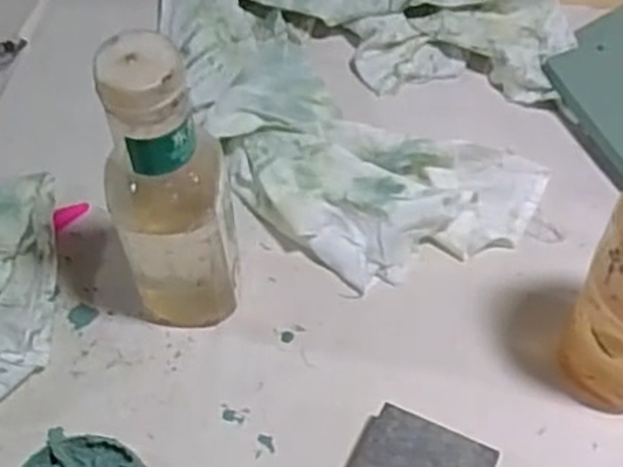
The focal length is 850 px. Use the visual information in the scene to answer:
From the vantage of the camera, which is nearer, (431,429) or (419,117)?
(431,429)

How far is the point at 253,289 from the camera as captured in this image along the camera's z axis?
1.786 ft

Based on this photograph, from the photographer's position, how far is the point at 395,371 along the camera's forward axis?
51.1cm

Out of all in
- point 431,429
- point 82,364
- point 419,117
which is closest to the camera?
point 431,429

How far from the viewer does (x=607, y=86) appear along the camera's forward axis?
60.8 centimetres

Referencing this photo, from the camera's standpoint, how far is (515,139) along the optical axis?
61.7 centimetres

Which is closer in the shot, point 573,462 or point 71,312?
point 573,462

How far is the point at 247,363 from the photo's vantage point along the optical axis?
513 millimetres

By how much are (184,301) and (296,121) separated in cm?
15.6

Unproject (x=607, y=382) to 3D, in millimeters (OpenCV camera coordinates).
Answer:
(166, 85, 478)

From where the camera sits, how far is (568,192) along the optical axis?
58.6cm

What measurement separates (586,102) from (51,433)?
0.418m

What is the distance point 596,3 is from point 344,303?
0.357 metres

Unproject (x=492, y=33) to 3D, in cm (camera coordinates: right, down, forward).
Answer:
(13.2, -14.6, 63.7)

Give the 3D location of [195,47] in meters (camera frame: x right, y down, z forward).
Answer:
(-0.086, -0.137, 0.633)

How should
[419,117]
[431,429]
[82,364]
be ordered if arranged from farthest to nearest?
1. [419,117]
2. [82,364]
3. [431,429]

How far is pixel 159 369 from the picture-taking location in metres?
0.510

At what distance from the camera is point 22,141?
24.51 inches

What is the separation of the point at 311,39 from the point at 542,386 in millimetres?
319

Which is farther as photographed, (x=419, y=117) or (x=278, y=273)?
(x=419, y=117)

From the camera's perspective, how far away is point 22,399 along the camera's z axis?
1.626ft

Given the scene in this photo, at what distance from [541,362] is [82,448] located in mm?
276

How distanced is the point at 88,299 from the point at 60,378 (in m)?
0.058
